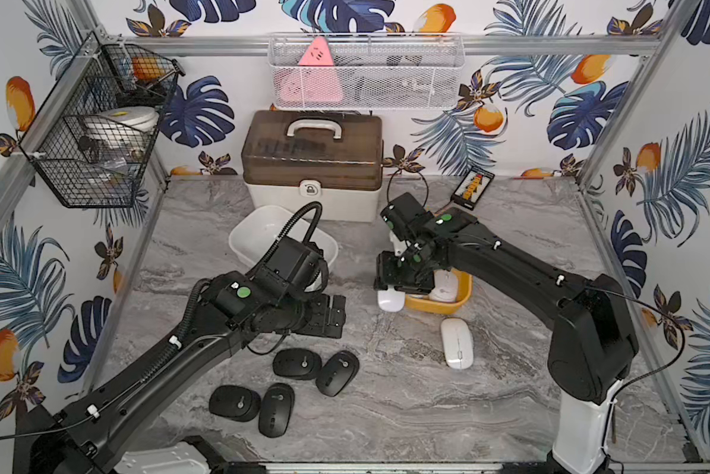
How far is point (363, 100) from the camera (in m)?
0.93
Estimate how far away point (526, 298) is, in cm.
54.5
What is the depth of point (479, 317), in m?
0.97
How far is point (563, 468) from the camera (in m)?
0.65
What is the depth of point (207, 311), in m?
0.51
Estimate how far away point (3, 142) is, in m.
0.71
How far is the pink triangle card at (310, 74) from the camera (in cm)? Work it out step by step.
Actual span ~ 11.9 cm
Opposite edges: (310, 43), (310, 104)
Apparent span = 104 - 43 = 61 px
Focal length ~ 440 px
Distance = focal length * actual span / apparent span = 440 * 11.9 / 61 = 85.8 cm
